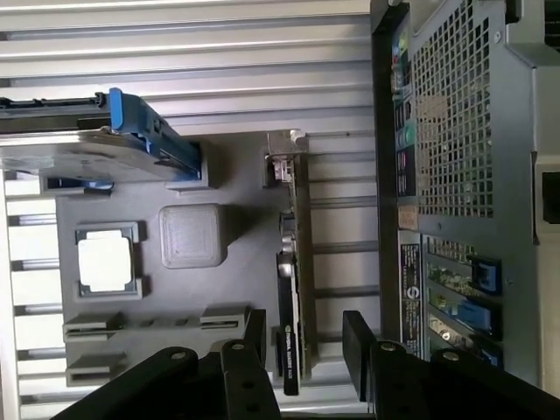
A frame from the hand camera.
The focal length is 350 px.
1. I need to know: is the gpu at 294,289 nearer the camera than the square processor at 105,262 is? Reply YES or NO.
YES
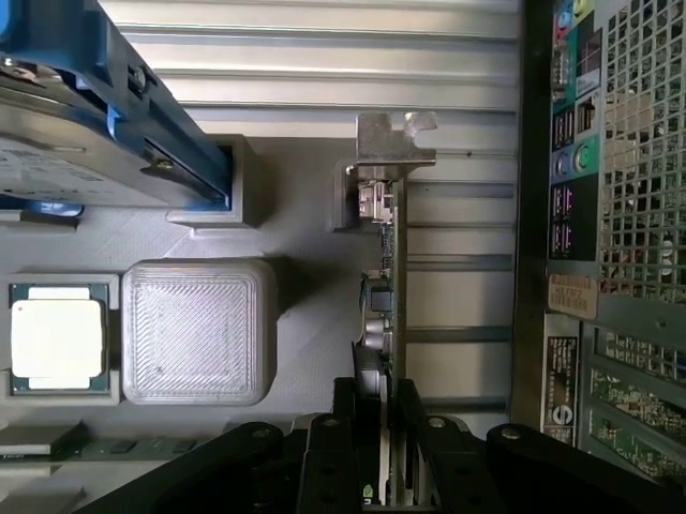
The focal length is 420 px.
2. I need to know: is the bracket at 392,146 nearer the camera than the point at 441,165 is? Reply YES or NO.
YES
